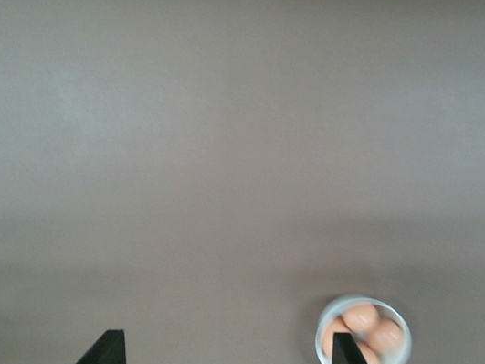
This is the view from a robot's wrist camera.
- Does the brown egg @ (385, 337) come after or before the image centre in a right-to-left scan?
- Before.
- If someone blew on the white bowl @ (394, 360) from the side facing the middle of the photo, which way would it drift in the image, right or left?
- Right.
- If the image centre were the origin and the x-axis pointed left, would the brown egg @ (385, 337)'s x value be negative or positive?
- Negative.
